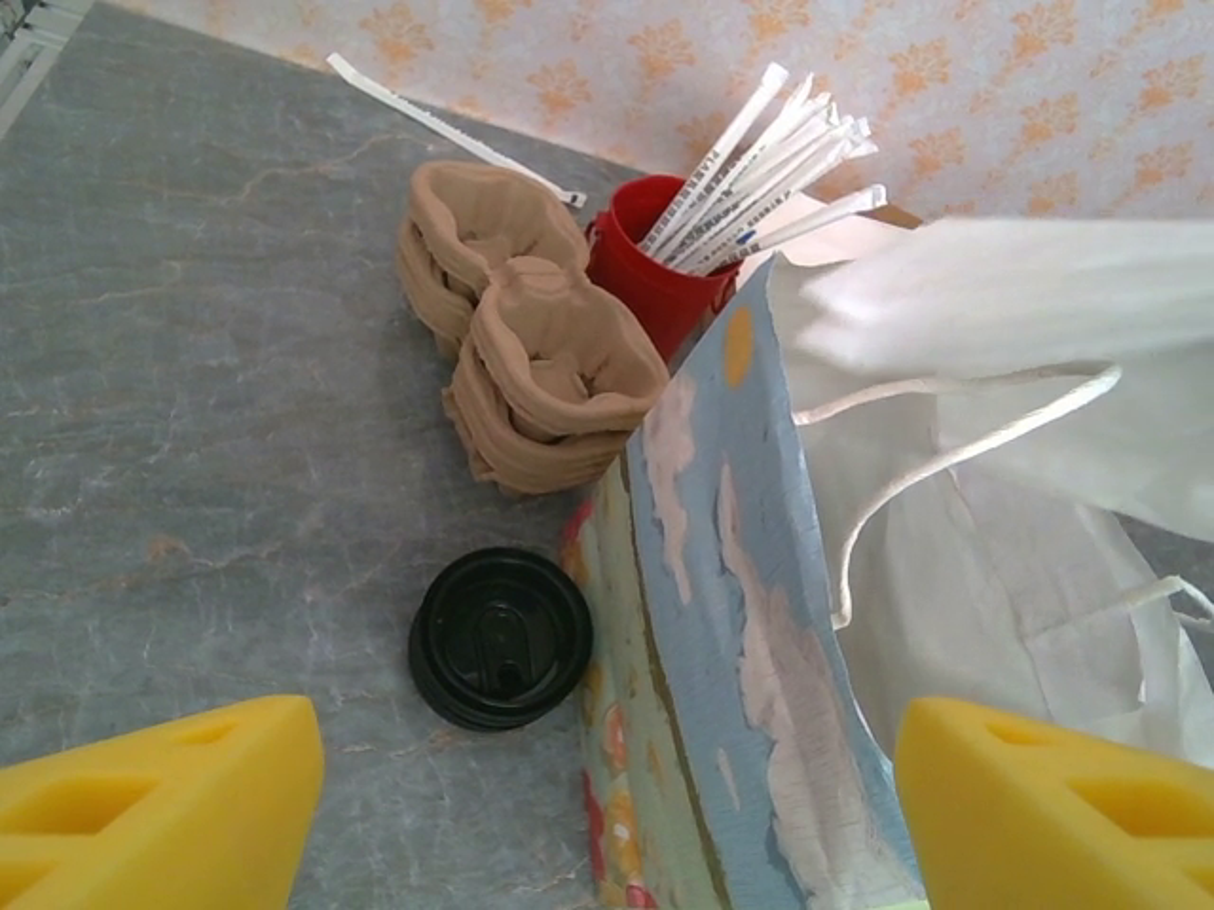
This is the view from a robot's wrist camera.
The black lid near x=499, y=636 appears at a camera distance of 15.5 inches.
A gripper closing on the black lid near x=499, y=636 needs an opening of about 3.4 inches.
The camera sees the red bucket near x=668, y=298 at a depth of 19.2 inches.
